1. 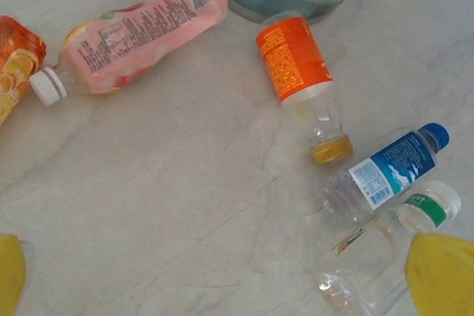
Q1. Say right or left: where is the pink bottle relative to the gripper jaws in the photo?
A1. left

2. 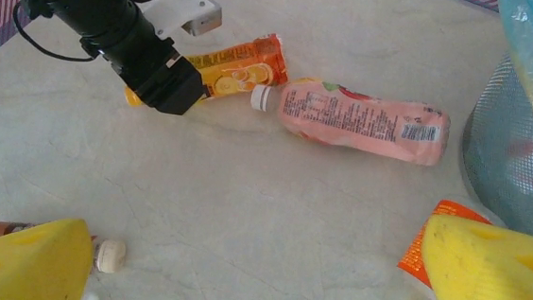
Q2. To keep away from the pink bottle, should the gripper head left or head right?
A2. left

